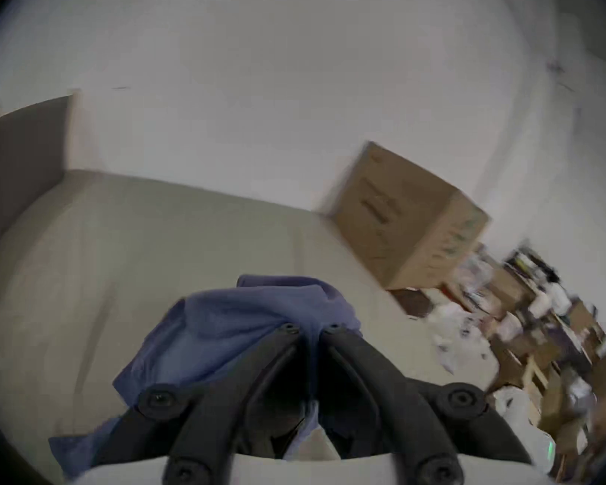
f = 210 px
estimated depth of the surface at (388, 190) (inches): 33
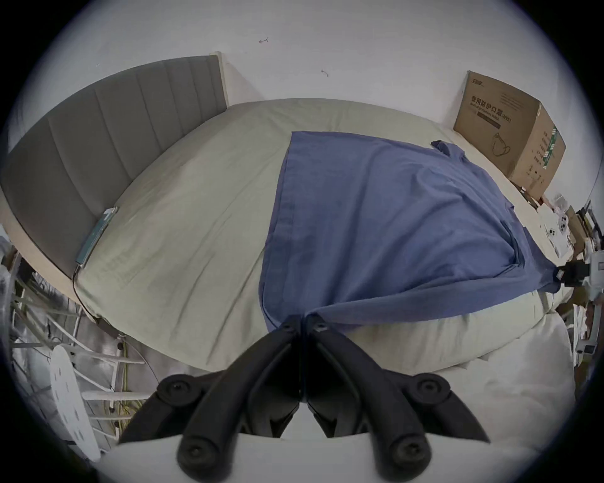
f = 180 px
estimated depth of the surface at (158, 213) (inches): 10
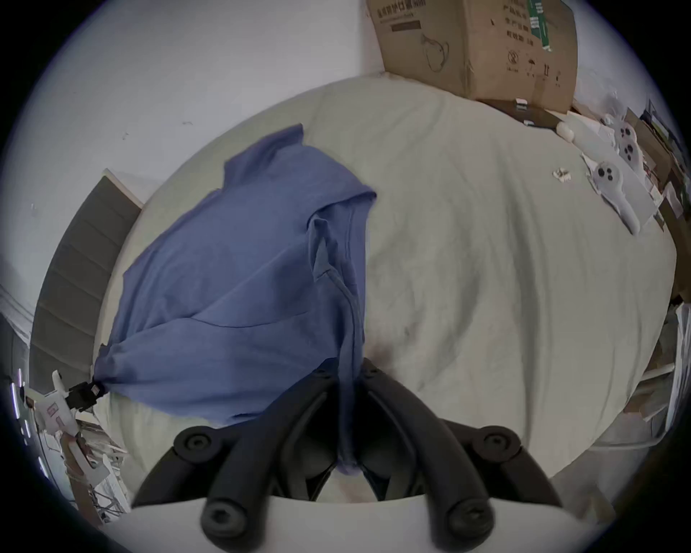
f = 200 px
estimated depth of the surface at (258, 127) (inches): 19
